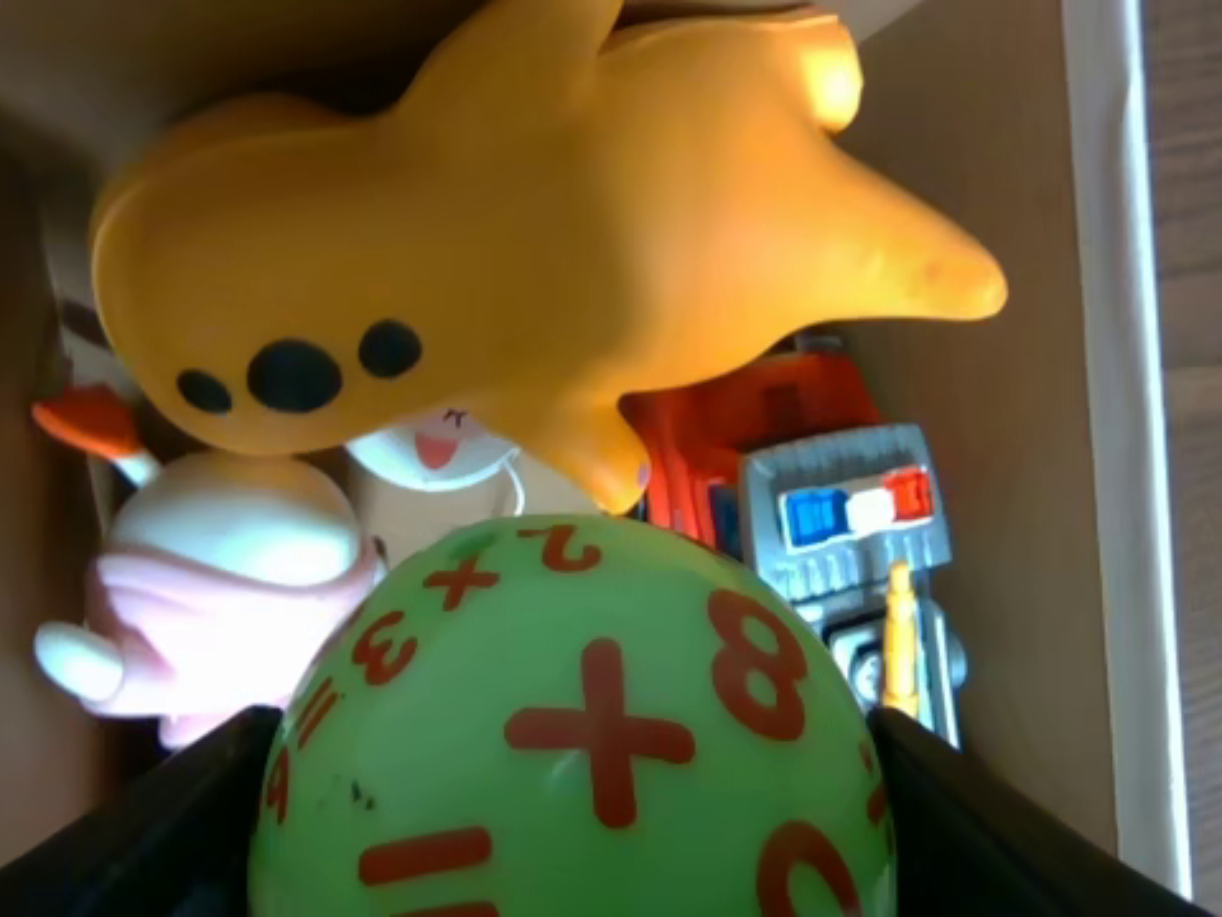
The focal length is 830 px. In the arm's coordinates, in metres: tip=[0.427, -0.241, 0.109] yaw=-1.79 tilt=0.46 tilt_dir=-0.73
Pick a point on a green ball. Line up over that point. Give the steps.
Green ball: pixel (571, 742)
Going straight down, the gripper lands at: (552, 753)
Gap right in the image ≈ -0.005 m (measured in the arm's xy plane; from this camera angle, the point appears right of the landing spot)
Gap up in the image ≈ 0.012 m
Image right, in the arm's axes = (cos(yaw), sin(yaw)) = (cos(-1.79), sin(-1.79)) = (-0.217, -0.976)
Image up, in the arm's axes = (-sin(yaw), cos(yaw)) = (0.976, -0.217)
Move = gap right × image right + gap up × image up = -0.005 × (-0.217, -0.976) + 0.012 × (0.976, -0.217) = (0.013, 0.002) m
Target = tip + move = (0.427, -0.241) + (0.013, 0.002) = (0.440, -0.239) m
Length of the move = √(0.013² + 0.002²) = 0.013 m
Lined up to begin with (within 0.02 m)? 0.013 < 0.02, so yes
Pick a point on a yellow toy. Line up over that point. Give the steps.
Yellow toy: pixel (520, 250)
Going straight down, the gripper lands at: (552, 753)
Gap right in the image ≈ 0.004 m
Gap up in the image ≈ 0.064 m
Image right, in the arm's axes = (cos(yaw), sin(yaw)) = (cos(-1.79), sin(-1.79)) = (-0.217, -0.976)
Image up, in the arm's axes = (-sin(yaw), cos(yaw)) = (0.976, -0.217)
Move = gap right × image right + gap up × image up = 0.004 × (-0.217, -0.976) + 0.064 × (0.976, -0.217) = (0.062, -0.018) m
Target = tip + move = (0.427, -0.241) + (0.062, -0.018) = (0.489, -0.259) m
Length of the move = √(0.062² + (-0.018)²) = 0.065 m
Lined up to begin with (within 0.02 m)? 0.065 ≥ 0.02, so no
